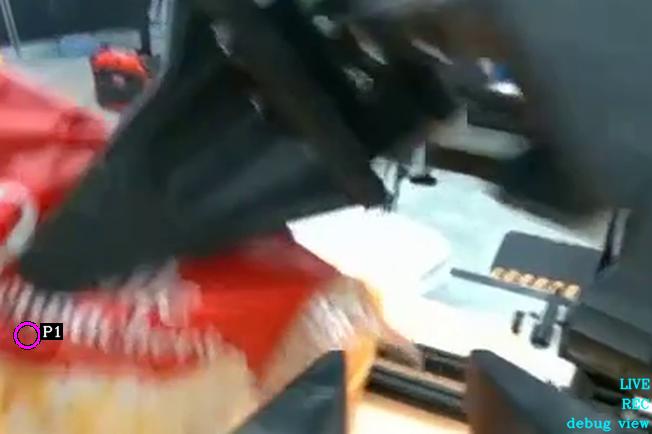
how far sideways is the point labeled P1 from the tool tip 0.087 meters left
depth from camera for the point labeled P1 0.129 meters
